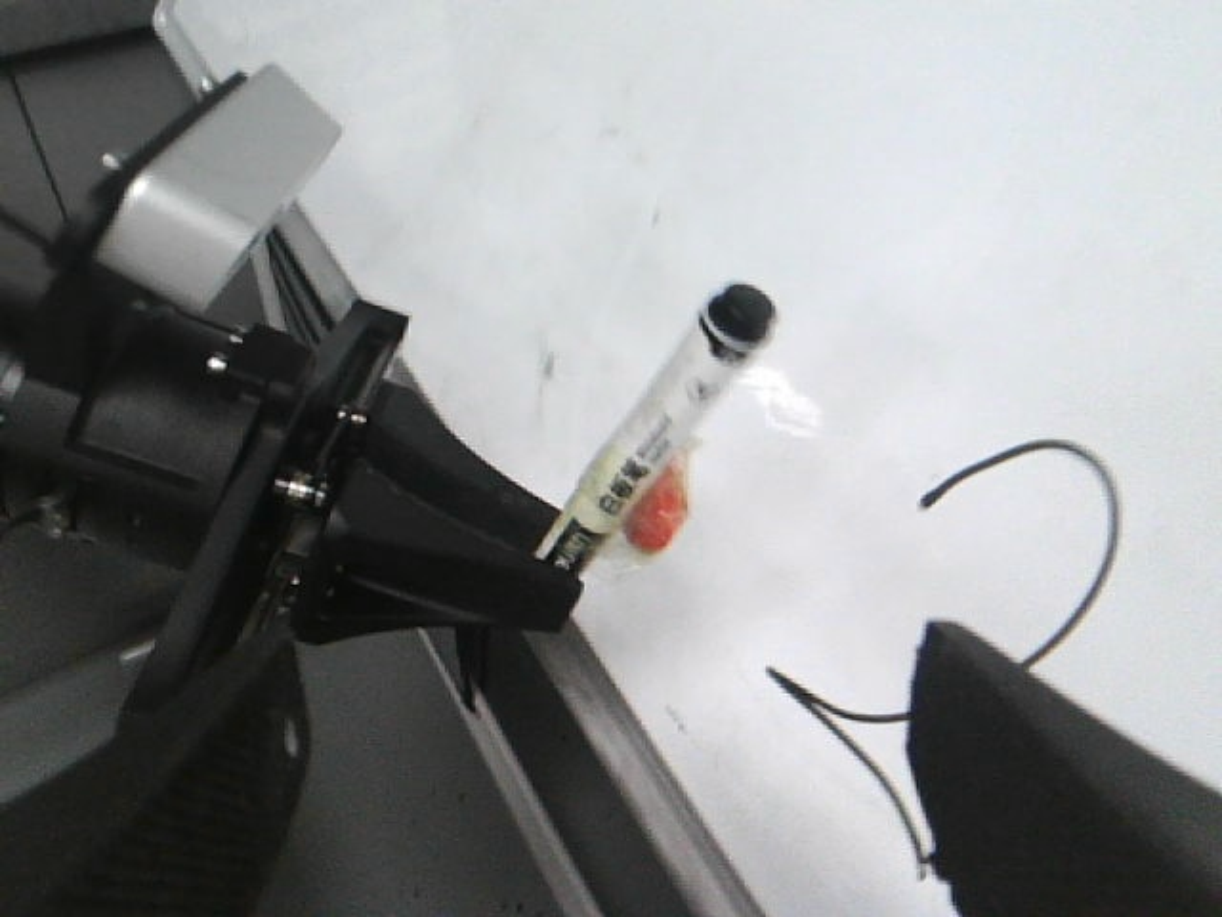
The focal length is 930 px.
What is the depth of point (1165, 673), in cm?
23.7
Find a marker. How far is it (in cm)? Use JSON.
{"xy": [732, 329], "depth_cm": 19.5}
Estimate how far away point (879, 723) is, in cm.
27.9
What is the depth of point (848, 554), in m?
0.295
